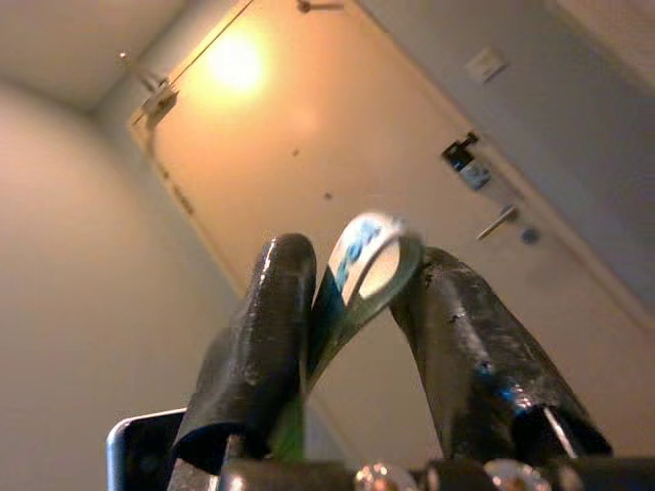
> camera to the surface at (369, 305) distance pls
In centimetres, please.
The camera is 8.0 centimetres from the surface at (369, 305).
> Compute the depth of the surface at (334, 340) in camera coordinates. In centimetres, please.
It's 8.2 centimetres away.
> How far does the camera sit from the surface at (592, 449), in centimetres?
6.5 centimetres or so.
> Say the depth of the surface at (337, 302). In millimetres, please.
Close to 82 millimetres.
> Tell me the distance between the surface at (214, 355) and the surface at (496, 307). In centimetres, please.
4.7 centimetres
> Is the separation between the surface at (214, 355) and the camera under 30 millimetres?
Nope.
